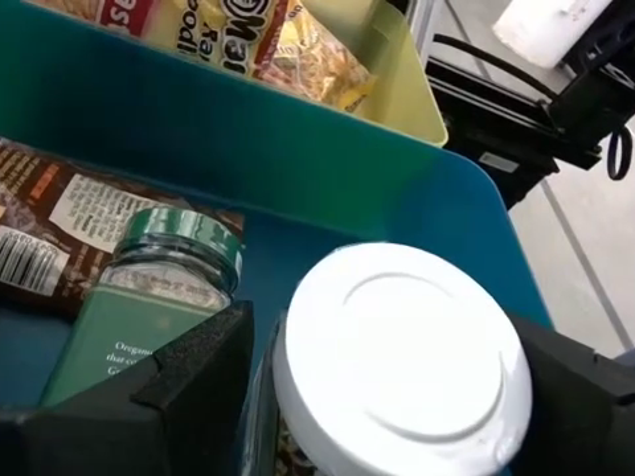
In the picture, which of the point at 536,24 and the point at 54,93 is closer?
the point at 54,93

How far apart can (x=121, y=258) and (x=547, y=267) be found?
2.000m

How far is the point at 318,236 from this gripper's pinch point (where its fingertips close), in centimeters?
13.0

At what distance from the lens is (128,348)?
113 mm

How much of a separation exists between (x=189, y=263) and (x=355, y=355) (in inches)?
3.17

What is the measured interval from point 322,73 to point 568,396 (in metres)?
0.236

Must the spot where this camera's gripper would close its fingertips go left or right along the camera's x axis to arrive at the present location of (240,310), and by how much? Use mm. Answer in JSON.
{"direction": "left", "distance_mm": 28}

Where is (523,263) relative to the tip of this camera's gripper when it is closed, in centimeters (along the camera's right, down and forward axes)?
(7.6, -0.9, 7.0)

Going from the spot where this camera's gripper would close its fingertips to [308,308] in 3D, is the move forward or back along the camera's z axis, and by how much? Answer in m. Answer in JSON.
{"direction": "back", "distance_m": 0.034}

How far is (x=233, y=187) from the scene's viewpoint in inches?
8.64

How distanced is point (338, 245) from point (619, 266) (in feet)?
7.605

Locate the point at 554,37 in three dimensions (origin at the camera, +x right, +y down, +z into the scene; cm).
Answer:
(190.1, -160.5, 340.1)

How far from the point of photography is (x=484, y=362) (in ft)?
0.242

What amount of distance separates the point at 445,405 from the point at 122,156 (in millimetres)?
187

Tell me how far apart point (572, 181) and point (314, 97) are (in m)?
2.646

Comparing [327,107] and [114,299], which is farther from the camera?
[327,107]

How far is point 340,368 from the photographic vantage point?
2.72 inches

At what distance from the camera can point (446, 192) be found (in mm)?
219

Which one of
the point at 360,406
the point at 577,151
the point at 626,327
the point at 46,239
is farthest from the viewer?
the point at 626,327

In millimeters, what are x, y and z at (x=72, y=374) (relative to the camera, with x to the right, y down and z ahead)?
(-61, 34, 106)

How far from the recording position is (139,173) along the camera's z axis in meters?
0.210

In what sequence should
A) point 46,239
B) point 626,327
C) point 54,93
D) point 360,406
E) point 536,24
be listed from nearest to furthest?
point 360,406 < point 46,239 < point 54,93 < point 626,327 < point 536,24

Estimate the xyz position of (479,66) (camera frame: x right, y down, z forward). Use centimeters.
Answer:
(18.6, -19.7, 49.1)

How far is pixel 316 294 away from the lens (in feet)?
0.254

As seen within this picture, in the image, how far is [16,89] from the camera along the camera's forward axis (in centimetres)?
17.5

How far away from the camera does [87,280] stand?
15.6cm

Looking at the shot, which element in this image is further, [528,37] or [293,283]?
[528,37]
